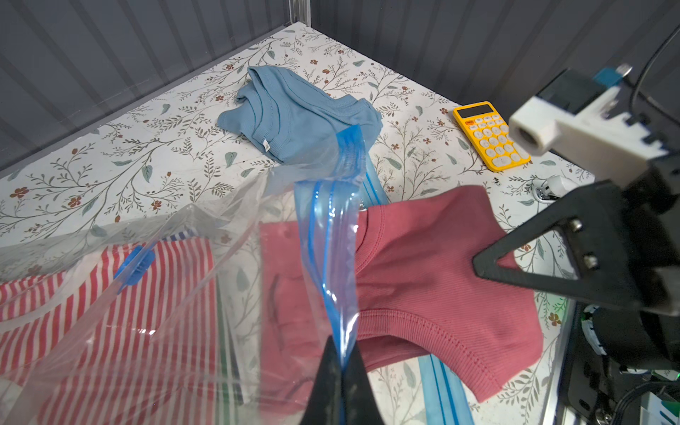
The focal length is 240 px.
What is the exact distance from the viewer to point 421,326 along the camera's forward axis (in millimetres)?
171

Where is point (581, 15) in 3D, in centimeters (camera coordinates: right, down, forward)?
(35.1, -26.8, 34.6)

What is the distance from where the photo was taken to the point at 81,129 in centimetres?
40.4

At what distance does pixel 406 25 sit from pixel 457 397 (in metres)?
0.598

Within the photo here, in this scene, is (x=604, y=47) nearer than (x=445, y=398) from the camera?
No

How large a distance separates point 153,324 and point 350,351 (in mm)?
282

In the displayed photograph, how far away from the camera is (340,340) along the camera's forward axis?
8.3 centimetres

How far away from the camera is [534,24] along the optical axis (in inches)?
15.02

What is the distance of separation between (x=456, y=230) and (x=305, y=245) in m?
0.162

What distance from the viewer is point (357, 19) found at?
0.550m

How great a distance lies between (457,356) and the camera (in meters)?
0.159

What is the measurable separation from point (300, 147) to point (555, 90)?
0.308 metres

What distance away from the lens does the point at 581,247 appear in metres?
0.139

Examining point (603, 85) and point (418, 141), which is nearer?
point (603, 85)

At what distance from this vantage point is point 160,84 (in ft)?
1.536

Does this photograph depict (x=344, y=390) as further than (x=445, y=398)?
No

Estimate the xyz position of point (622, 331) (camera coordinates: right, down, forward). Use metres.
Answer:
(0.295, 0.117, 0.248)
